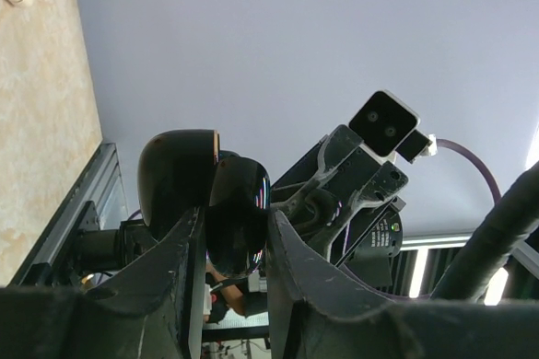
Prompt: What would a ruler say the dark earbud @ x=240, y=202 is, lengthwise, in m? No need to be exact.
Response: 0.04 m.

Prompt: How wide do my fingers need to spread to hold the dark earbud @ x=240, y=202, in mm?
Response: 20 mm.

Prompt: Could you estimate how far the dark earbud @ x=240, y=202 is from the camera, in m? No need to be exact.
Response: 0.13 m.

